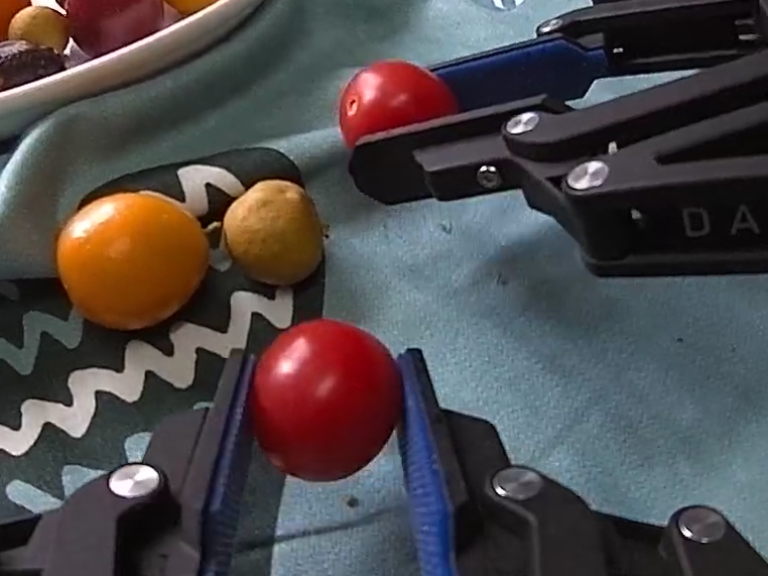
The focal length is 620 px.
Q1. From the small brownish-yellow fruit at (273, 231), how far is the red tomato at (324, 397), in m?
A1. About 0.062 m.

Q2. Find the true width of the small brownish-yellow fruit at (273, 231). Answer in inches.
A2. 1.0 in or so.

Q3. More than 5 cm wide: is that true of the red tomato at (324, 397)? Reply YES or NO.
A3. NO

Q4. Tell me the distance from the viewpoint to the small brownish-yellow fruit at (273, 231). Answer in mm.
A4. Looks like 156 mm.

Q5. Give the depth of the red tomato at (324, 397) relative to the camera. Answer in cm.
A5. The camera is 10.2 cm from the red tomato at (324, 397).

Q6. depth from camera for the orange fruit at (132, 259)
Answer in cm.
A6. Around 14.4 cm.

